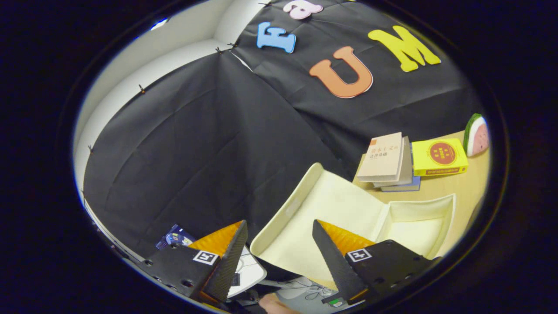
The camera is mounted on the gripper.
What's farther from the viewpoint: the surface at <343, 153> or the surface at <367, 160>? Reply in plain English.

That would be the surface at <343, 153>.

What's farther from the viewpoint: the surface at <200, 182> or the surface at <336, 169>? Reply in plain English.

That would be the surface at <336, 169>.

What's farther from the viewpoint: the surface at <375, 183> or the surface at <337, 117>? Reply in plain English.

That would be the surface at <337, 117>.

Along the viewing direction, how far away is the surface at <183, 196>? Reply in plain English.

That's 65.6 centimeters.

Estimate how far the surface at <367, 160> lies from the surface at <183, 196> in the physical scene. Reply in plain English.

Roughly 100.2 centimeters.

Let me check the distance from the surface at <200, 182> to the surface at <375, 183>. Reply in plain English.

roughly 90.5 centimeters

